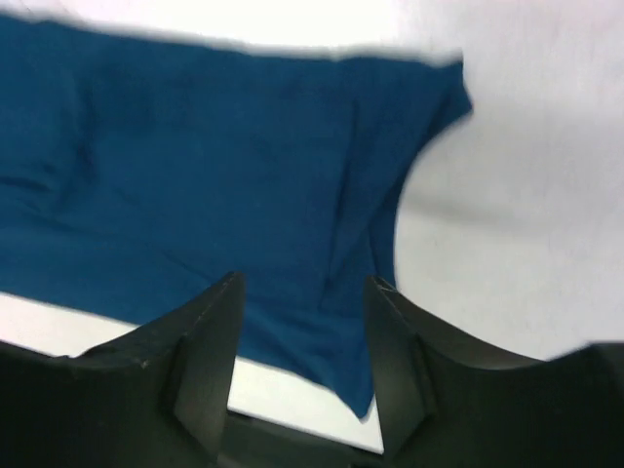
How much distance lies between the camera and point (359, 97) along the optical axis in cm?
20.6

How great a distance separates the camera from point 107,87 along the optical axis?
0.725ft

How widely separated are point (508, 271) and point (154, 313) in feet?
0.802

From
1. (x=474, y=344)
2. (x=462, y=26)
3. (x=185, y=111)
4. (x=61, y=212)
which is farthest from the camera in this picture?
(x=61, y=212)

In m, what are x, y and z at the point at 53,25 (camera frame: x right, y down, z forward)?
(-0.147, -0.122, 0.217)

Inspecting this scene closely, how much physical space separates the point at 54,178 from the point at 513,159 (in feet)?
0.945

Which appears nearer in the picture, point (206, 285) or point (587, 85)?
point (587, 85)

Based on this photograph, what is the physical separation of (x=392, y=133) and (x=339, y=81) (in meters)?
0.040

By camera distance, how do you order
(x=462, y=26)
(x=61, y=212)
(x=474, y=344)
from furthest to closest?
(x=61, y=212), (x=462, y=26), (x=474, y=344)

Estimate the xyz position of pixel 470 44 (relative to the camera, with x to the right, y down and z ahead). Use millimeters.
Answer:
(81, -98, 192)

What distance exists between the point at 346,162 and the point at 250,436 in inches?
9.64

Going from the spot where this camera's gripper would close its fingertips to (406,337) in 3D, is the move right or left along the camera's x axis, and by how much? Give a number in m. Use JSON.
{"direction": "right", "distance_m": 0.024}

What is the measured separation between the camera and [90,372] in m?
0.043

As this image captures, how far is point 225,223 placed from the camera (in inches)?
9.73

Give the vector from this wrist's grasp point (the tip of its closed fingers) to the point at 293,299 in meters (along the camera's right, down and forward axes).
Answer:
(-0.008, 0.024, 0.113)

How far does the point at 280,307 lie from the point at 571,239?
0.604ft

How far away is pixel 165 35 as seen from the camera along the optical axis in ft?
0.690

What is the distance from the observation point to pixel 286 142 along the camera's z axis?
0.221 m

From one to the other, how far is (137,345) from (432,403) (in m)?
0.056

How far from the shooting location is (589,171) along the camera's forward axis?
0.205m

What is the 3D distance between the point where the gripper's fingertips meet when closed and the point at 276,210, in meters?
0.096

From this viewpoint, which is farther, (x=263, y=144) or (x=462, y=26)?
(x=263, y=144)

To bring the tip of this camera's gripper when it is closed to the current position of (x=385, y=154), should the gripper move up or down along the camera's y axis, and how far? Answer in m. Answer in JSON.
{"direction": "up", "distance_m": 0.065}

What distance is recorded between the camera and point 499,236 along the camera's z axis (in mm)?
226

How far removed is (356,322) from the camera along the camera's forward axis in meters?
0.260

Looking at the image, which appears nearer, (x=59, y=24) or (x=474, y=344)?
(x=474, y=344)

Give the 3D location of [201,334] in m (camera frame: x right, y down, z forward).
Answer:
(-0.025, 0.022, 0.087)
